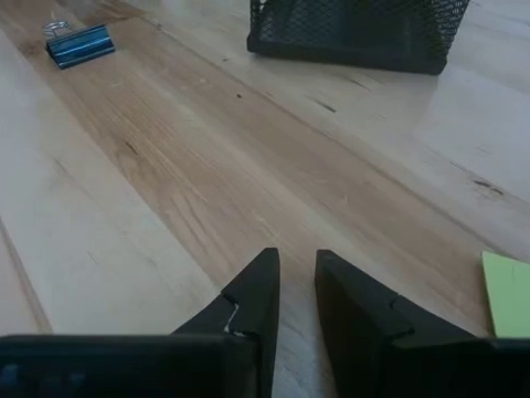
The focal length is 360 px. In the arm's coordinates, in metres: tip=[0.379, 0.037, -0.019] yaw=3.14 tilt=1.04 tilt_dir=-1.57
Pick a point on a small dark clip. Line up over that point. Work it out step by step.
Small dark clip: pixel (75, 48)
Spot straight below the gripper: (298, 271)
Gap right in the picture ≈ -0.117 m
Gap up in the picture ≈ 0.135 m
Picture right, in the arm's axes = (cos(yaw), sin(yaw)) = (cos(3.14), sin(3.14)) = (-1.000, 0.002)
Picture up, in the arm's axes = (-sin(yaw), cos(yaw)) = (-0.002, -1.000)
Move = gap right × picture right + gap up × picture up = -0.117 × (-1.000, 0.002) + 0.135 × (-0.002, -1.000) = (0.117, -0.135) m
Goal = tip + move = (0.379, 0.037) + (0.117, -0.135) = (0.496, -0.098) m
Length of the move = √(0.117² + (-0.135)²) = 0.179 m
Lined up to begin with (within 0.02 m)? 0.179 ≥ 0.02, so no
